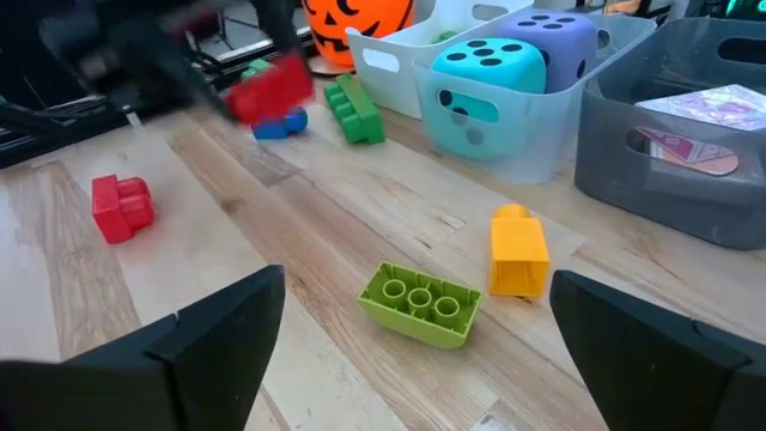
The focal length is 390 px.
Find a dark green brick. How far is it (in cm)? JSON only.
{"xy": [357, 110], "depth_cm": 39.9}
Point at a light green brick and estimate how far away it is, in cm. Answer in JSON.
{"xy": [421, 303], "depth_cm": 22.5}
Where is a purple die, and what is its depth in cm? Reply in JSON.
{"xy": [553, 38], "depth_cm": 34.4}
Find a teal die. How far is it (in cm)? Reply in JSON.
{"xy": [481, 73], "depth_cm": 30.1}
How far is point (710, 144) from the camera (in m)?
0.217
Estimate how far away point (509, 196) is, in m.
0.312
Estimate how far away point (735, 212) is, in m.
0.230
